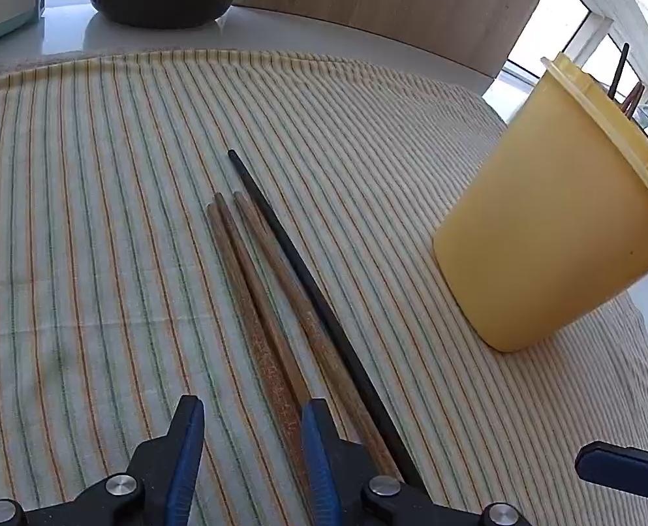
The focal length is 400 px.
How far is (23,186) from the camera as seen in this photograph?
0.155 metres

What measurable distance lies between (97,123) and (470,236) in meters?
0.220

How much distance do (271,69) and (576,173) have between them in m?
0.251

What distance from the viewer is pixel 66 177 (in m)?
0.169

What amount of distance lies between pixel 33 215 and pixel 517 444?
273mm

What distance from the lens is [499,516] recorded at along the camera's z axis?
0.215 ft

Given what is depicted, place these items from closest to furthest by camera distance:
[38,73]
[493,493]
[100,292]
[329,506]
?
1. [329,506]
2. [100,292]
3. [493,493]
4. [38,73]

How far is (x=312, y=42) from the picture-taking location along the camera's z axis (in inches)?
15.84

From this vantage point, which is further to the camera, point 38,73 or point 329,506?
point 38,73

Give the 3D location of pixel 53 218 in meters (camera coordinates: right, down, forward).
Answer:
(-0.121, -0.024, 0.153)

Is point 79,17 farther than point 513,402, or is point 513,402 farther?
point 79,17

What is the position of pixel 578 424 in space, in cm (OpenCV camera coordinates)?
(18.2, 10.1, 22.1)

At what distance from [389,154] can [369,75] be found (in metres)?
0.135

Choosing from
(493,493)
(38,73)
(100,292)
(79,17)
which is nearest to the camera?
(100,292)

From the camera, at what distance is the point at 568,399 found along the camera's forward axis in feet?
0.753

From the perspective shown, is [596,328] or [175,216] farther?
[596,328]

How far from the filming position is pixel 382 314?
198 millimetres

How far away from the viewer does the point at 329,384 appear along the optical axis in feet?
0.537

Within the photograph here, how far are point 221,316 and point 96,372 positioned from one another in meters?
0.056

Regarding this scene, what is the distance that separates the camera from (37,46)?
235mm

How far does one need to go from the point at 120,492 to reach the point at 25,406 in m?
0.077

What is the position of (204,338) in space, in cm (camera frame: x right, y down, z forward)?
(-4.7, 3.0, 15.2)

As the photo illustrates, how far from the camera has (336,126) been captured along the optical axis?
0.286 meters
